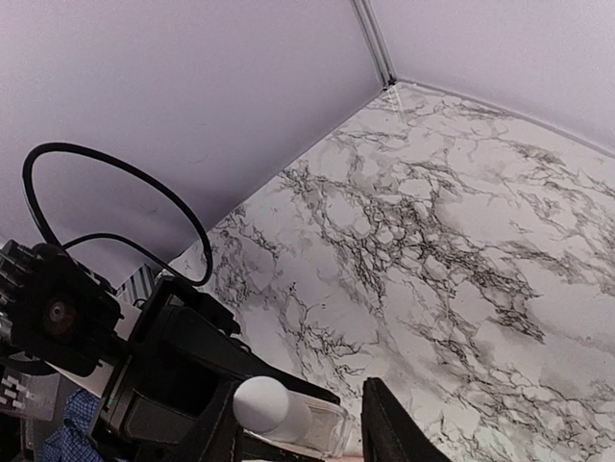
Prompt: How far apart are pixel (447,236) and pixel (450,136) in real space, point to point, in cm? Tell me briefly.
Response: 21.6 cm or so.

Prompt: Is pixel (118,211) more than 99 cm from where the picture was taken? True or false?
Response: false

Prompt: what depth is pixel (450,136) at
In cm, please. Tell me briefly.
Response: Roughly 52.4 cm.

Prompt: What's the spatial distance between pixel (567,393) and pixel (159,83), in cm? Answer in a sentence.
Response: My estimate is 74.4 cm.

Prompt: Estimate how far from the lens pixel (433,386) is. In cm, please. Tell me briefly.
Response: Close to 30.5 cm.

